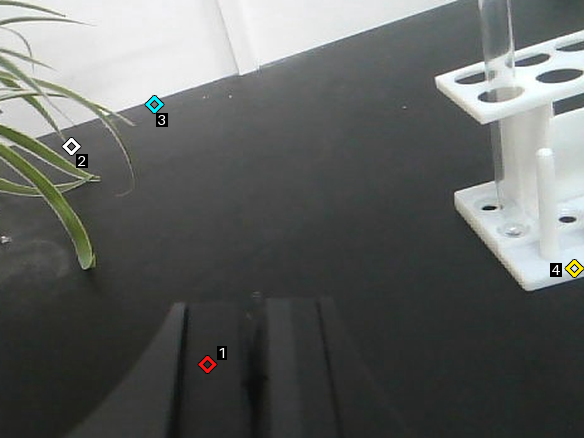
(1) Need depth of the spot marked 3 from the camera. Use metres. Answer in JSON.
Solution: {"value_m": 0.780}
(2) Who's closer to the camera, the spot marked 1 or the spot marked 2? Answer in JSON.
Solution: {"value": "spot marked 1"}
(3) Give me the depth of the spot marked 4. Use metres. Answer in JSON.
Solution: {"value_m": 0.346}
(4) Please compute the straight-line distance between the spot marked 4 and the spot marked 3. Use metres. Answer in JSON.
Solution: {"value_m": 0.569}
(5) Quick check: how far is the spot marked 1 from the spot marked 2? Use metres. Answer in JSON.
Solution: {"value_m": 0.680}
